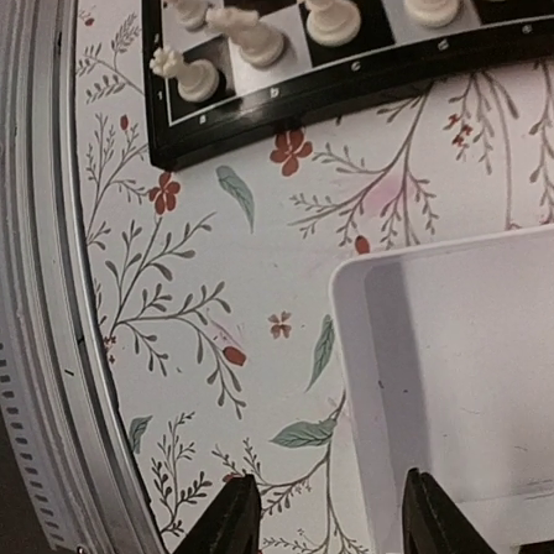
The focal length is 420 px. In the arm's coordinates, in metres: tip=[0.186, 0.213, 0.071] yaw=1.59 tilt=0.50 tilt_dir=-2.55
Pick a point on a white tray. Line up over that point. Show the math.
White tray: pixel (534, 366)
Spot straight below the gripper: (376, 408)
Error right in the image: about 0.059 m
Error up in the image: about 0.016 m
Image right, in the arm's axes = (cos(yaw), sin(yaw)) = (cos(1.59), sin(1.59)) = (-0.019, 1.000)
Image up, in the arm's axes = (-sin(yaw), cos(yaw)) = (-1.000, -0.019)
Move = error right * image right + error up * image up = 0.059 * (-0.019, 1.000) + 0.016 * (-1.000, -0.019) = (-0.017, 0.059) m
Target = tip + move = (0.186, 0.213) + (-0.017, 0.059) = (0.169, 0.272) m
Distance to move = sqrt((-0.017)^2 + 0.059^2) = 0.061 m
Already lined up (within 0.02 m)? 0.061 >= 0.02, so no
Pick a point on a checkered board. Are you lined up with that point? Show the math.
Checkered board: pixel (317, 82)
Spot straight below the gripper: (376, 408)
Error right in the image: about -0.016 m
Error up in the image: about 0.121 m
Image right, in the arm's axes = (cos(yaw), sin(yaw)) = (cos(1.59), sin(1.59)) = (-0.019, 1.000)
Image up, in the arm's axes = (-sin(yaw), cos(yaw)) = (-1.000, -0.019)
Move = error right * image right + error up * image up = -0.016 * (-0.019, 1.000) + 0.121 * (-1.000, -0.019) = (-0.121, -0.018) m
Target = tip + move = (0.186, 0.213) + (-0.121, -0.018) = (0.065, 0.195) m
Distance to move = sqrt((-0.121)^2 + (-0.018)^2) = 0.122 m
Lined up (within 0.02 m)? 0.122 >= 0.02, so no
